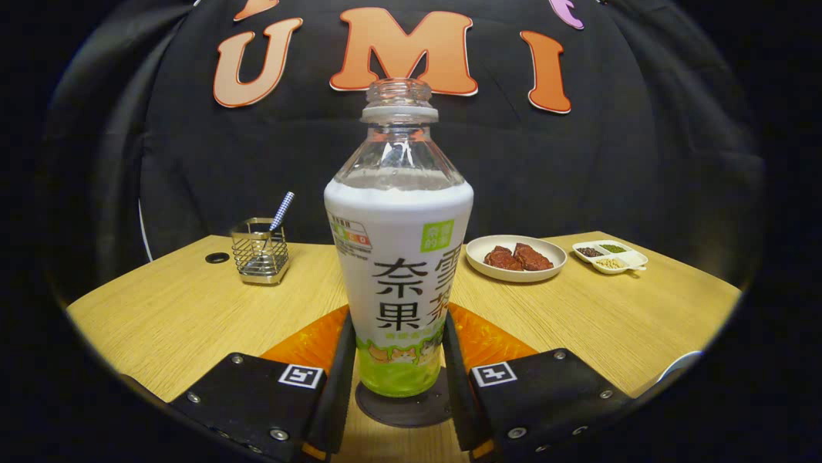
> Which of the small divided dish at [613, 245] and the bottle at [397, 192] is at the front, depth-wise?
the bottle
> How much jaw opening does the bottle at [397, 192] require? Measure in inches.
approx. 1.9 in
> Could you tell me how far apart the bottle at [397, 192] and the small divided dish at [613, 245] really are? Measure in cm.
approx. 63.4 cm
